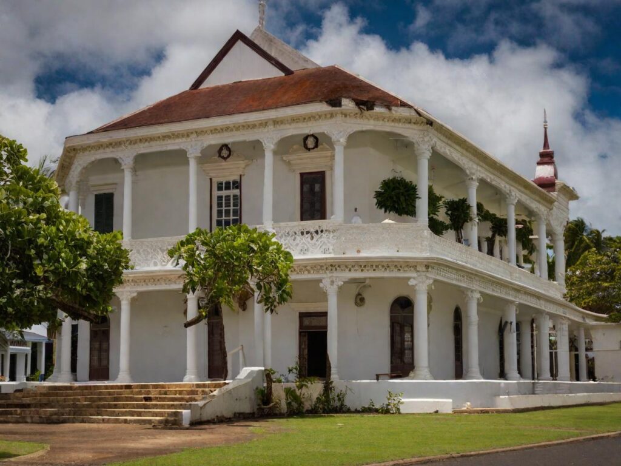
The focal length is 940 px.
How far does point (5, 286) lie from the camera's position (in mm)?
13336

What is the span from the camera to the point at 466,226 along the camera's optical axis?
30578 millimetres

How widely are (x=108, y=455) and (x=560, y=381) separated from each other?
19897 mm

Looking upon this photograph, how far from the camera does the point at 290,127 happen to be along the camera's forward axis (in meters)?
23.7

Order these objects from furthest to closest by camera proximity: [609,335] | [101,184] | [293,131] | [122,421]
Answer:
1. [609,335]
2. [101,184]
3. [293,131]
4. [122,421]

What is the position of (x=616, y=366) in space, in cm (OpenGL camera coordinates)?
(1195, -520, -3672)

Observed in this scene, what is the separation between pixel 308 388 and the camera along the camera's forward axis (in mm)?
21297

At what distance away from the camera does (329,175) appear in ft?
83.4

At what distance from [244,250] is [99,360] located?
31.0ft

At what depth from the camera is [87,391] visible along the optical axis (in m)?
21.8

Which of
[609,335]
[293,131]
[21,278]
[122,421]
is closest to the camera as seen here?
[21,278]

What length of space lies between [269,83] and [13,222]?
47.8 ft

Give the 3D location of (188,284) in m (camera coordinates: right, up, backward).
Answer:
(-2.61, -1.09, -20.08)

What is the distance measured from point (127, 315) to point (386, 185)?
7695 mm

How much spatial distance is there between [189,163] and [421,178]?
6.44 metres

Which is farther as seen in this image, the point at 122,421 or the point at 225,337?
the point at 225,337

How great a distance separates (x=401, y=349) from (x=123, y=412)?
8568mm

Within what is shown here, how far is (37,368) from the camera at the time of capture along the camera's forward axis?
4928 cm

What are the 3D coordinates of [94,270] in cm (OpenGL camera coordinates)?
(-329, -57, -1430)

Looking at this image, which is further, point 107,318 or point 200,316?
point 107,318

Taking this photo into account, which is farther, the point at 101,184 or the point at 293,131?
the point at 101,184

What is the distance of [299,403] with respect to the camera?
20969 mm

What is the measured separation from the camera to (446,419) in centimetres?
1909
